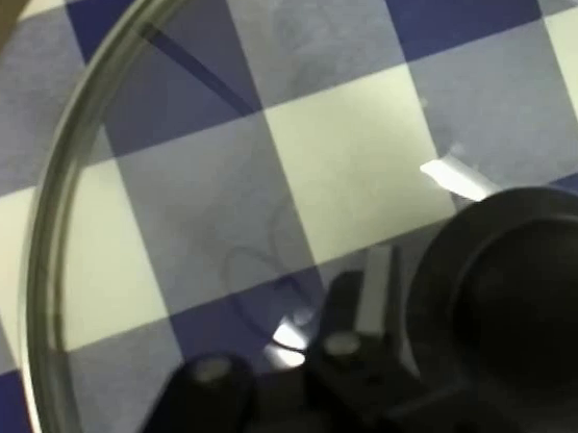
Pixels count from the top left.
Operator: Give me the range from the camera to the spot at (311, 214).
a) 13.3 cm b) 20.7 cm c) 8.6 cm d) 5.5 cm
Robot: b
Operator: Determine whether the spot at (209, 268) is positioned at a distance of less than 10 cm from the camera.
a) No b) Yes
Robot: a
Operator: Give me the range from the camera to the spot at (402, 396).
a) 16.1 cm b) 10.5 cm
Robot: b
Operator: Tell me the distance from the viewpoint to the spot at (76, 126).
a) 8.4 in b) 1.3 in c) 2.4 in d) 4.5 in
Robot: a
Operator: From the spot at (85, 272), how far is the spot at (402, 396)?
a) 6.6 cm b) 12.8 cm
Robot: b
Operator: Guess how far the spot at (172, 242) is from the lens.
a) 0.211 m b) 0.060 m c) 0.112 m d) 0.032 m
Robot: a
